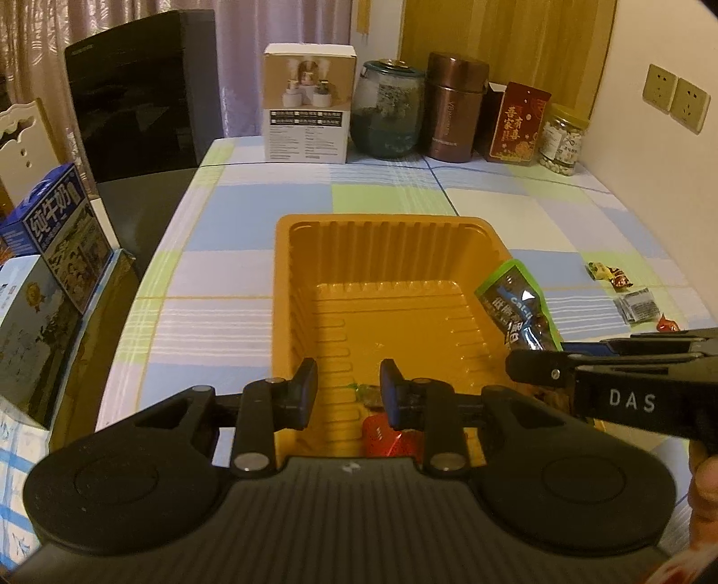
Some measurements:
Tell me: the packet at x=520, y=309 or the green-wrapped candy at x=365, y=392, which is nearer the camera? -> the packet
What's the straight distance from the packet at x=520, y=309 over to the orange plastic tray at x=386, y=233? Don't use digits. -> sixteen centimetres
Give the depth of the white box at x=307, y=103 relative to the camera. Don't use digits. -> forty-four centimetres
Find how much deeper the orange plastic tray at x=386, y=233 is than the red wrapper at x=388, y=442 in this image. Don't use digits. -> twelve centimetres
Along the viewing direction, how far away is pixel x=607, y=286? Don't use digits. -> thirty-six centimetres
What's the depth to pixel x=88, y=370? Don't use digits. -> fifty-six centimetres
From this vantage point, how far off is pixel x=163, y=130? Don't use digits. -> sixty centimetres
